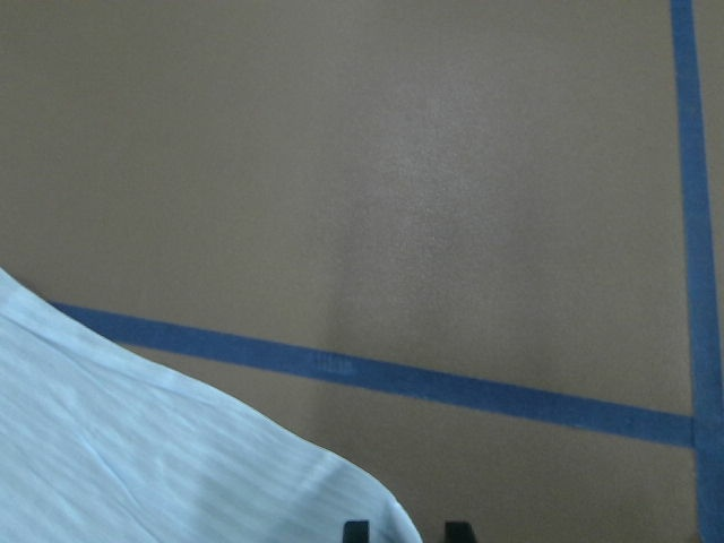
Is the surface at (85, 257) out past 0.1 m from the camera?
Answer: Yep.
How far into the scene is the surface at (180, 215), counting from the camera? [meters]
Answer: 0.206 m.
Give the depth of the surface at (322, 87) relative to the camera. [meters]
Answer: 0.230 m.
